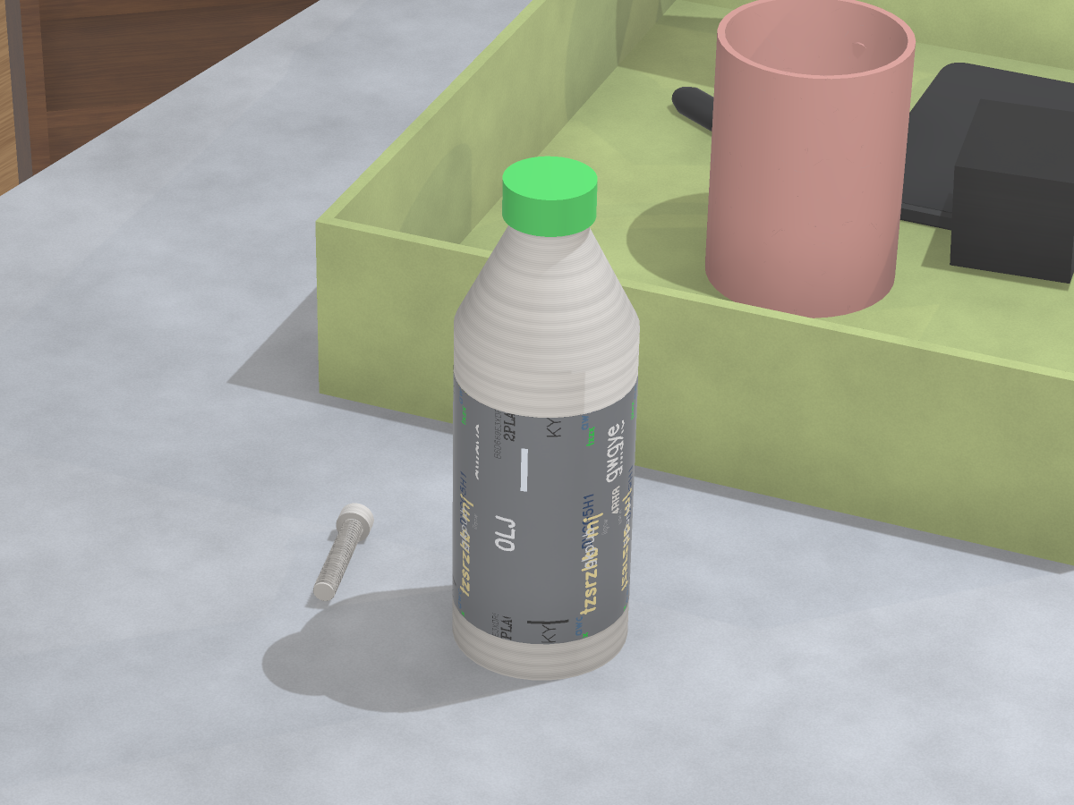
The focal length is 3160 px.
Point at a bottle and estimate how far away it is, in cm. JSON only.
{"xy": [544, 437], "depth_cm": 101.0}
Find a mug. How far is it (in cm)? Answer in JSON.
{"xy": [808, 155], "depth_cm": 122.7}
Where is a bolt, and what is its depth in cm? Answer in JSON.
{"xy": [343, 548], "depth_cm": 110.8}
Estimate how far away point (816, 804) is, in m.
1.007
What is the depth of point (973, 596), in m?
1.107
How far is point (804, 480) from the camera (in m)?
1.151
